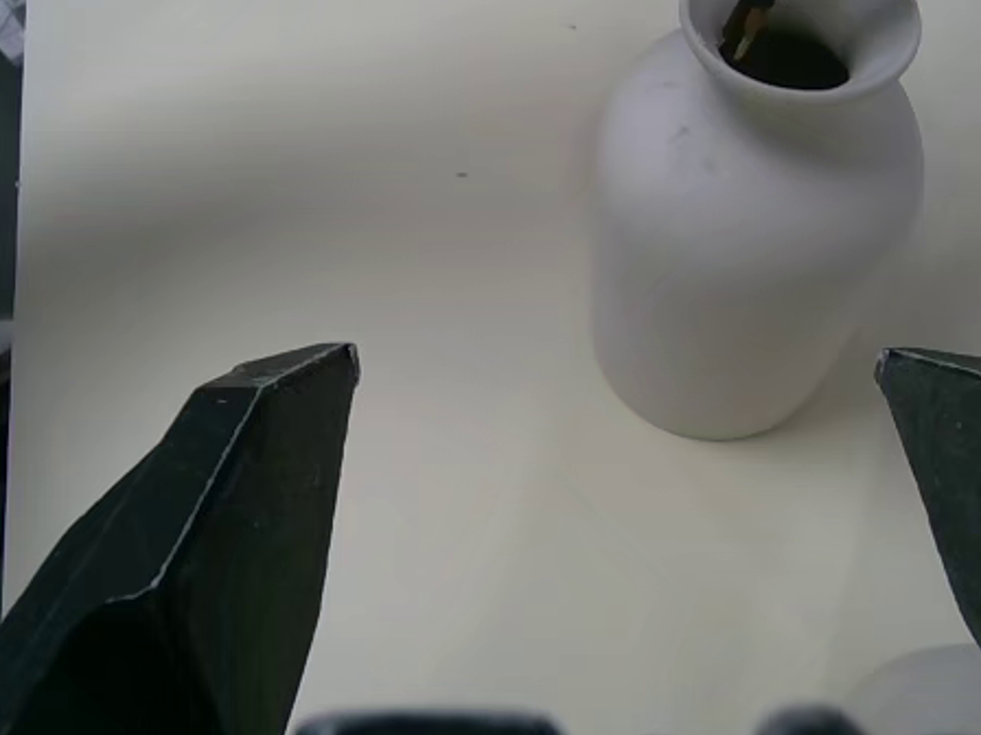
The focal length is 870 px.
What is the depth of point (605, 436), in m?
0.282
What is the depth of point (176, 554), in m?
0.060
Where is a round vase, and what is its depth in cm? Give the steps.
Position in the image: (756, 257)
Edges: (597, 181), (923, 194)
Size in pixels = √((923 - 597)² + (194 - 181)²) = 326 px
Real size ≈ 7.8 cm
Depth = focal length · real size / size in pixels = 870 · 7.8 / 326 = 20.8 cm
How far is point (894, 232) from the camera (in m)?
0.204
